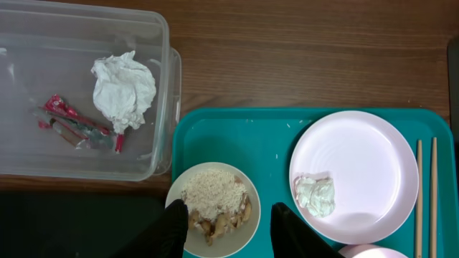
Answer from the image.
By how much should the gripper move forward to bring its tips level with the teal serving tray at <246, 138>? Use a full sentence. In the pointing direction, the distance still to close between the jaws and the teal serving tray is 23.4 cm.
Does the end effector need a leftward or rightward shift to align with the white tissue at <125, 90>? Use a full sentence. To center on the white tissue at <125, 90>, the arm must translate left.
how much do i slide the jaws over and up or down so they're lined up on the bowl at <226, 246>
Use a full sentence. The alignment correction needed for the bowl at <226, 246> in the tool frame is 0.5 cm to the left and 19.5 cm down.
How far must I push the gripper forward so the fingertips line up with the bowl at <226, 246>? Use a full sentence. The approach depth from the fingertips to the bowl at <226, 246> is about 13.2 cm.
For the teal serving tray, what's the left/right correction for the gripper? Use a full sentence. Lining my fingers up with the teal serving tray takes a sideways move of 2.3 cm to the right.
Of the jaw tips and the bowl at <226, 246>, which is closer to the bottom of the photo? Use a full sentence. The bowl at <226, 246> is closer to the bottom edge than the jaw tips.
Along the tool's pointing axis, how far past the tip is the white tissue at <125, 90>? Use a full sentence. The fingertips would come level with the white tissue at <125, 90> after a forward move of 22.8 cm.
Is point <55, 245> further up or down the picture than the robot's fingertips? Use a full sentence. Point <55, 245> is further down in the picture.
